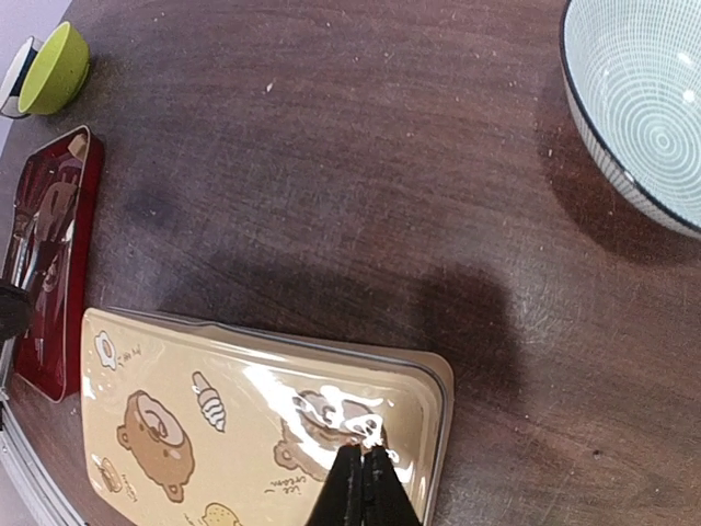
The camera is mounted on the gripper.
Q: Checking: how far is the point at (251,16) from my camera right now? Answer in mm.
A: Around 220 mm.
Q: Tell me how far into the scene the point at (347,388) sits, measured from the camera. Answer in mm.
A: Its depth is about 110 mm.
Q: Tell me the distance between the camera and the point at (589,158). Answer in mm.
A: Estimated at 138 mm.
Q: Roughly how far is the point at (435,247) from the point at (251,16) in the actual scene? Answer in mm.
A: Straight line: 210 mm.
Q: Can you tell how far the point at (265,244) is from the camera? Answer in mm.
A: Maybe 188 mm.
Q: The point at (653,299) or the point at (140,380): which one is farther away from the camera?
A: Looks like the point at (140,380).
